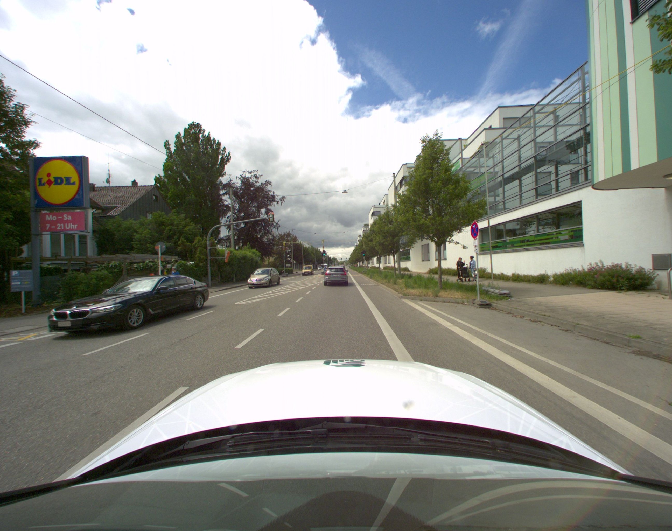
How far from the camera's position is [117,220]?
2226cm

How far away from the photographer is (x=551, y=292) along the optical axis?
376 inches

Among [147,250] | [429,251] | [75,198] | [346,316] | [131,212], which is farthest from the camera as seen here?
[429,251]

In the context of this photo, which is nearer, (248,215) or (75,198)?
(75,198)

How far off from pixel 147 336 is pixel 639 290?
49.1ft

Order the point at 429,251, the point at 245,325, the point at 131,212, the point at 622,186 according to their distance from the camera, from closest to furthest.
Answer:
the point at 245,325 < the point at 622,186 < the point at 131,212 < the point at 429,251

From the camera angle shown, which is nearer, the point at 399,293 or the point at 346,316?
the point at 346,316

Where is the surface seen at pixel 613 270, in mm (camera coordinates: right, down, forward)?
(9791, 235, 9029)

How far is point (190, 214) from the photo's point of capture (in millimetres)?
42632

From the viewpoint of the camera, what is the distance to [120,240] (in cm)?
2187

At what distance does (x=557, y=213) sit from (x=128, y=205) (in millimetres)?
36623

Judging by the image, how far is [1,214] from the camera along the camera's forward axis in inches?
508

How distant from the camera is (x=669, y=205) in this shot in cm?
869

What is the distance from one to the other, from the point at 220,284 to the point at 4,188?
45.4 ft

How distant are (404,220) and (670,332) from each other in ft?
26.4

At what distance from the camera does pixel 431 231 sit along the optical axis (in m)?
10.6

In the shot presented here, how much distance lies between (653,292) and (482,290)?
484cm

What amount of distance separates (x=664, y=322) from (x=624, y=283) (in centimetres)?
517

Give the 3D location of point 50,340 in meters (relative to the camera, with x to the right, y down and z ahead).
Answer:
(-7.33, 1.90, 6.34)

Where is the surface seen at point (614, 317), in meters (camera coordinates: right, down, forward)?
(6.20, 1.19, 5.69)

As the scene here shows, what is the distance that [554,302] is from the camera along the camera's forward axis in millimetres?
7759

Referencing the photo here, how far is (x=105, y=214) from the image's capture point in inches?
959

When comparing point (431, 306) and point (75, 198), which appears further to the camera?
point (75, 198)
